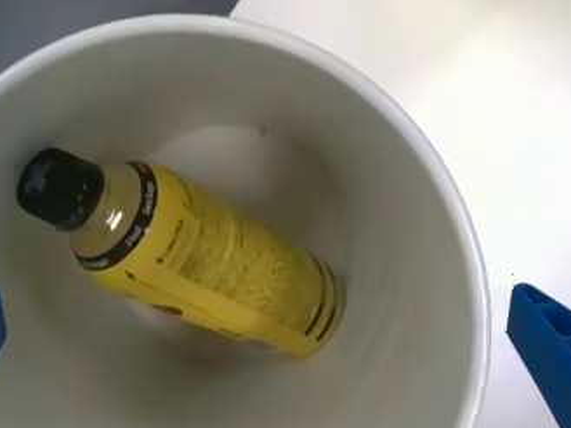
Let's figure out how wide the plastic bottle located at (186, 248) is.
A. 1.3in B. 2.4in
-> B
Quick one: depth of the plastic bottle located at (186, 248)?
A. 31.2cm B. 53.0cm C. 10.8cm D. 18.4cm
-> A
